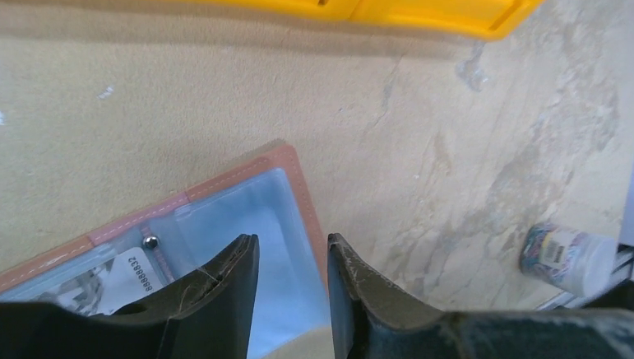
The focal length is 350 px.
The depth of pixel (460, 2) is 18.0 centimetres.
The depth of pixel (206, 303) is 7.4 centimetres.
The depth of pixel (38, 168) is 13.2 centimetres.
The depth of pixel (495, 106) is 28.2 centimetres.
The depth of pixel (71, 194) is 14.0 centimetres.
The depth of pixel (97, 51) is 13.6 centimetres.
